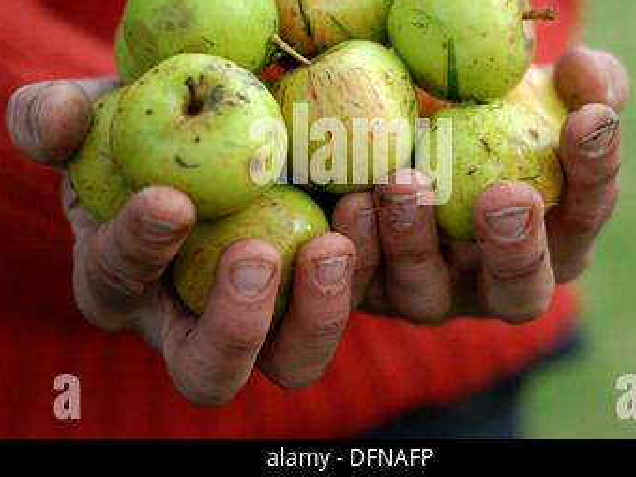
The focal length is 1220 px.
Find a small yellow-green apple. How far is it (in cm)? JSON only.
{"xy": [199, 132], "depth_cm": 41.9}
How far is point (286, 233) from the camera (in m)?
0.45
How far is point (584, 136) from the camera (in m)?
0.45
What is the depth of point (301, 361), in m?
0.46
